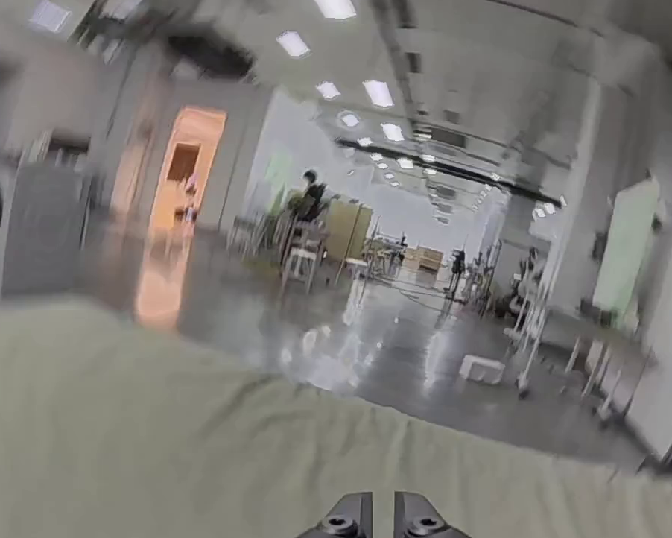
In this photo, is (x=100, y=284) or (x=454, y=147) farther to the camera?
(x=454, y=147)

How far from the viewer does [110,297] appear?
2.696 metres

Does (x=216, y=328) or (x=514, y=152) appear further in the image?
(x=514, y=152)

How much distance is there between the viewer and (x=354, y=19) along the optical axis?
6.430 meters

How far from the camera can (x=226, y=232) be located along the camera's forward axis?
6951 mm

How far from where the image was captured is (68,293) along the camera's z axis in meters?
2.368

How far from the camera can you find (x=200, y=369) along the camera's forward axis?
33.60 inches

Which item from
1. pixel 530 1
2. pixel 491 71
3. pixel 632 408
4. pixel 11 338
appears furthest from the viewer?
pixel 491 71

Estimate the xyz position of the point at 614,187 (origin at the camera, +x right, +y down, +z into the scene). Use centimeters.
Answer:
(392.7, -126.9, 514.7)

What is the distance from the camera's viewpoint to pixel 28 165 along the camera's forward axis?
6.334 ft

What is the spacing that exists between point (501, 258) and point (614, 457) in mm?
5146

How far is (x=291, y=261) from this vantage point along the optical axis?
516.6cm

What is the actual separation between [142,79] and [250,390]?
7542 millimetres

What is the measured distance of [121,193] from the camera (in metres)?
6.921

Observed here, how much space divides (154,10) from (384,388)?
728.4 cm

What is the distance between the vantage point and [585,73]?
5.640m

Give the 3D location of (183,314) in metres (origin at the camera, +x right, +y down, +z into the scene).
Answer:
(-1.069, 0.297, 2.850)

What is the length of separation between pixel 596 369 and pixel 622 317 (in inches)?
30.46

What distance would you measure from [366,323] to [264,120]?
4.291 metres

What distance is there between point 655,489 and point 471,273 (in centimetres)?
653.8

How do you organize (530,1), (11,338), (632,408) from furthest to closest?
(530,1), (632,408), (11,338)

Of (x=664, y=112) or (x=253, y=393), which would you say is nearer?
(x=253, y=393)

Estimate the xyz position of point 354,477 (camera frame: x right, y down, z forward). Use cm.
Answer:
(2.5, 32.7, 61.3)
